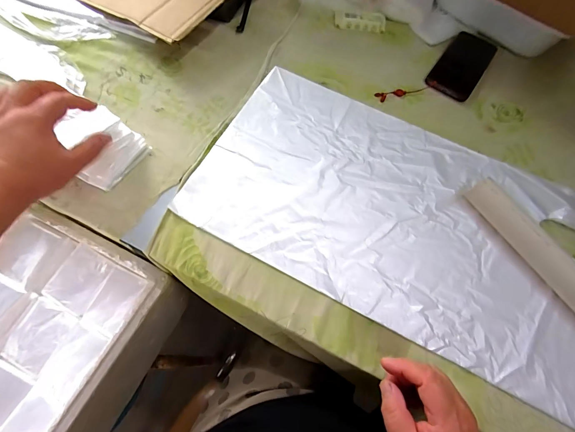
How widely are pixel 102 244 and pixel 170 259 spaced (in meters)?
0.135

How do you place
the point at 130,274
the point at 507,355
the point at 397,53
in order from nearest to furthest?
1. the point at 507,355
2. the point at 130,274
3. the point at 397,53

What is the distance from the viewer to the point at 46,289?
43.5 centimetres

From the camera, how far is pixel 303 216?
16.15 inches

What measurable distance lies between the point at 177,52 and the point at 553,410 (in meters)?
0.721

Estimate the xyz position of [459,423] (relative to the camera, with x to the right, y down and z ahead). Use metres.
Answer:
(0.148, 0.178, 0.257)

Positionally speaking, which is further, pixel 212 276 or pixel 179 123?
pixel 179 123

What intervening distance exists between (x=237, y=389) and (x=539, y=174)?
54.4 centimetres

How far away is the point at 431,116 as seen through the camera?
0.488m

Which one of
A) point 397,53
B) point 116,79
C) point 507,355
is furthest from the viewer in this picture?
point 397,53

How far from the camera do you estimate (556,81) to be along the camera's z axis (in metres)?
0.512

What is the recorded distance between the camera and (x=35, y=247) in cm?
45.1

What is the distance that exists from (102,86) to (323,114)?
362 mm

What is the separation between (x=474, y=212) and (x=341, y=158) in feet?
0.651

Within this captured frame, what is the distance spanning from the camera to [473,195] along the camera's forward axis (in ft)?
1.368

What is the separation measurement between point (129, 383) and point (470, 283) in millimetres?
513

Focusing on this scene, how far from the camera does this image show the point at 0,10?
54.7 centimetres

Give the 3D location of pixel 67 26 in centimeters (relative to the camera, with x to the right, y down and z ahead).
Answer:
(-39.4, -34.0, 53.5)

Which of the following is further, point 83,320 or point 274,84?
point 274,84

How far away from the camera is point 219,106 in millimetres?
478

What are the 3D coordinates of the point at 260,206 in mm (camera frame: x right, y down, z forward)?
(-37, -13, 409)

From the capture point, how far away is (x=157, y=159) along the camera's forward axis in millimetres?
438

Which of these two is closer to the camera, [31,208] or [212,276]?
[212,276]
